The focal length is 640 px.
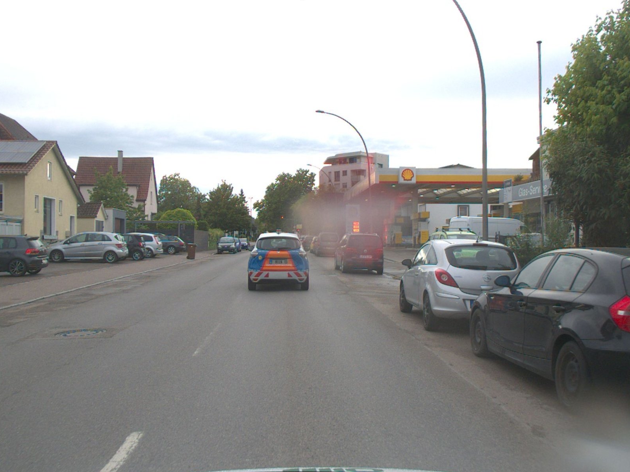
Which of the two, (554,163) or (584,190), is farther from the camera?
(554,163)

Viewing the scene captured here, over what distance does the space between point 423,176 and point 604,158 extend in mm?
34448

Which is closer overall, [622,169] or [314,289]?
[622,169]

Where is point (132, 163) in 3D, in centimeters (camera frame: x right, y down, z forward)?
(-2239, -848, 7729)

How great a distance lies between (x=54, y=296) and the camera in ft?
54.9

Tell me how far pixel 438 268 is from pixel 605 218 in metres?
4.34

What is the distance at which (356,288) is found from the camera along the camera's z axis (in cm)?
1850

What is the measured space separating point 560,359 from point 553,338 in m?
0.21

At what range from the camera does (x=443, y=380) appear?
668 centimetres

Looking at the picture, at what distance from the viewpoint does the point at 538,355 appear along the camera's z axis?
6.40 metres

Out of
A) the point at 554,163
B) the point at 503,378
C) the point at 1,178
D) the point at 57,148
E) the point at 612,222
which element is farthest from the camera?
the point at 57,148

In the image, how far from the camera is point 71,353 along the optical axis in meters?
8.35

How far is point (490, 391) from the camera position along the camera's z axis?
6301 millimetres

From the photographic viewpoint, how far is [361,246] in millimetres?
26353

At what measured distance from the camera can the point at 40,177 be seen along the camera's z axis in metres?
34.6

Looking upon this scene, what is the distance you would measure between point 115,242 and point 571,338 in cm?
3086

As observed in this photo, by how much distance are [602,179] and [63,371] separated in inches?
392

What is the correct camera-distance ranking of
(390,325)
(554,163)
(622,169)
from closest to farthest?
(390,325) < (622,169) < (554,163)

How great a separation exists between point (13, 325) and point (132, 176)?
6753 centimetres

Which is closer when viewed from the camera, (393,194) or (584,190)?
(584,190)

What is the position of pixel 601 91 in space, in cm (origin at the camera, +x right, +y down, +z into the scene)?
(596, -286, 1334)

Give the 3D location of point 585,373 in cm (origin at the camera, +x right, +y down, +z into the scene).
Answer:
(233, 113, 555)

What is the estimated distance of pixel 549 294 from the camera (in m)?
6.38
